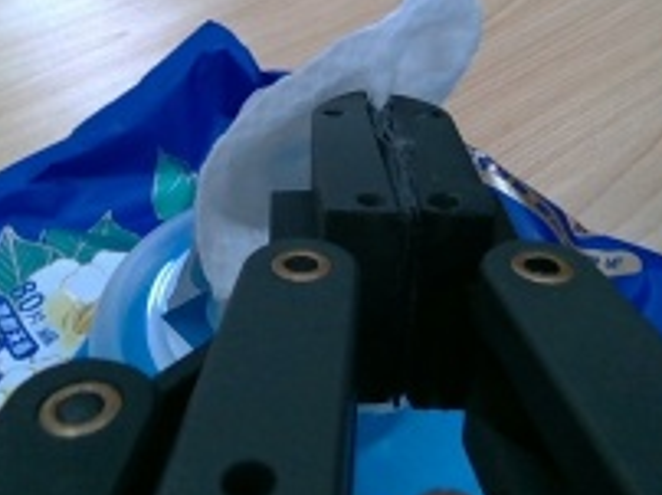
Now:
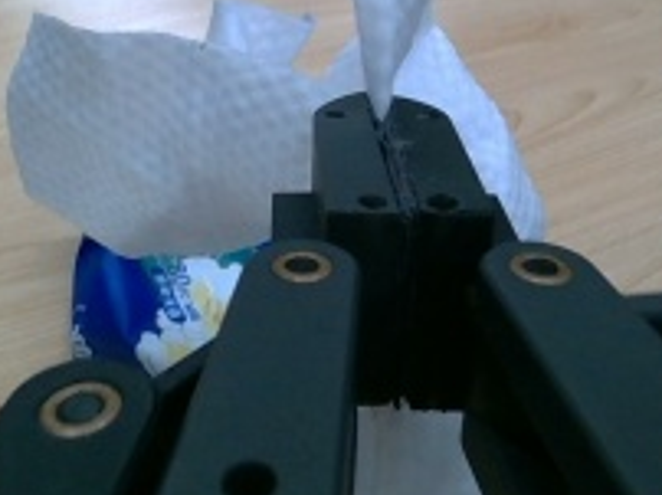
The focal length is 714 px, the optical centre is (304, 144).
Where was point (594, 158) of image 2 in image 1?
[543, 46]
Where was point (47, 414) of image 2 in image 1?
on the gripper
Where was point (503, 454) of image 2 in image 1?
on the gripper
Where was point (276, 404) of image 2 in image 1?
on the gripper
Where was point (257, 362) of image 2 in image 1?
on the gripper
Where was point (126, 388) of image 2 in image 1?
on the gripper
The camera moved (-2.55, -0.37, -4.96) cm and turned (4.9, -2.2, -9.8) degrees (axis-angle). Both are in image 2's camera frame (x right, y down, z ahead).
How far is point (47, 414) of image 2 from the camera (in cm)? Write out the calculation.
Same point in image 1: it moves with the camera, so can't triangulate
Estimated depth ≈ 6.0 cm
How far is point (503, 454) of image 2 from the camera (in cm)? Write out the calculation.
Same point in image 1: it moves with the camera, so can't triangulate
Estimated depth ≈ 7.3 cm
